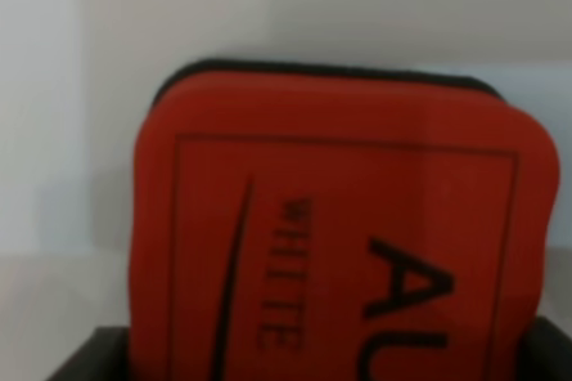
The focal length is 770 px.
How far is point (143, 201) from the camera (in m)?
0.104
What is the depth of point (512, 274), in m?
0.108
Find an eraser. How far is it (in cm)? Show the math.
Position in the image: (337, 281)
Edge pixels: (129, 264), (542, 285)
Apparent size = √((542 − 129)² + (285 − 264)²) = 414 px
Actual size ≈ 5.8 cm
Distance from the camera = focal length × actual size / apparent size = 770 × 5.8 / 414 = 10.8 cm
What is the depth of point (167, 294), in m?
0.106
